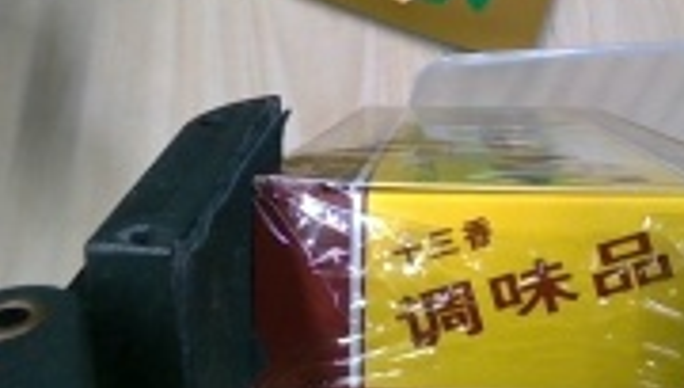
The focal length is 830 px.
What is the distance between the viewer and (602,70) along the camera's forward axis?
233 millimetres

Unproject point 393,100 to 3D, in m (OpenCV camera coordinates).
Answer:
(0.021, -0.037, 0.324)

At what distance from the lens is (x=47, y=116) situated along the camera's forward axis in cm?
31.2

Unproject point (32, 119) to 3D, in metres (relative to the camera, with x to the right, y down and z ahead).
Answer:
(-0.111, -0.028, 0.311)

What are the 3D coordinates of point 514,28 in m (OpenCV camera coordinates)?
(0.071, -0.068, 0.330)

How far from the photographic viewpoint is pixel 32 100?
31.4cm

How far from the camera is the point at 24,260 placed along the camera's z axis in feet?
0.954

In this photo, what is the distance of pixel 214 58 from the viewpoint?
32.5cm

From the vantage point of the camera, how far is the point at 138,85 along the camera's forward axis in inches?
12.57

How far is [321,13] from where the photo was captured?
33.7cm

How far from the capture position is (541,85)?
0.232 metres

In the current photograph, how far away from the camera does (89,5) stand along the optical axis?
0.331 metres
